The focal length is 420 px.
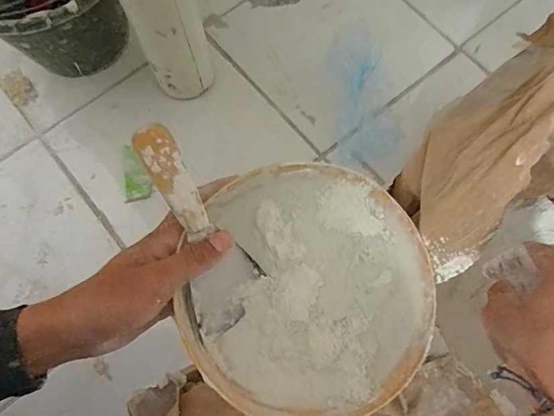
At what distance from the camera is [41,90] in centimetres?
65.7

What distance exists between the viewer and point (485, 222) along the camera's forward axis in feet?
1.024

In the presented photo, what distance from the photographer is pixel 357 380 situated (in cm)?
32.3

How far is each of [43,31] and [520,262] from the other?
0.562 m

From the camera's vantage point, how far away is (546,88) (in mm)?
259

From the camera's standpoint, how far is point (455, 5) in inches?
28.51

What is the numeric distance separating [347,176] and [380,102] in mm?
329

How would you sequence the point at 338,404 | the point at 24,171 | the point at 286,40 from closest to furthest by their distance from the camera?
the point at 338,404
the point at 24,171
the point at 286,40

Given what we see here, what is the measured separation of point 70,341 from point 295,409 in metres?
0.165

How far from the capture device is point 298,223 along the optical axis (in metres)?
0.359

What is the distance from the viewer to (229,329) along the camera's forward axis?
0.332 meters

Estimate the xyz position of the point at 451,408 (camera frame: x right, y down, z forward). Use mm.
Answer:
(147, 168, 354)

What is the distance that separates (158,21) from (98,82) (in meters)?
0.224

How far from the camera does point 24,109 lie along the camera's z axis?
0.639 metres

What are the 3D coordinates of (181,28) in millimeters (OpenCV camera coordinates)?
(-116, -218, 513)

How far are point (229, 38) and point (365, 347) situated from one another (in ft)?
1.797

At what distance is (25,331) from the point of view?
0.261 metres

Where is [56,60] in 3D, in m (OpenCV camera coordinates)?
(-0.314, -0.210, 0.599)

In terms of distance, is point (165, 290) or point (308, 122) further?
point (308, 122)

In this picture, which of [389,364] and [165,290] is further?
[389,364]

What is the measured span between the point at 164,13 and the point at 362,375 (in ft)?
1.430

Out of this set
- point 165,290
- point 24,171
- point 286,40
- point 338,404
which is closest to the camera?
point 165,290
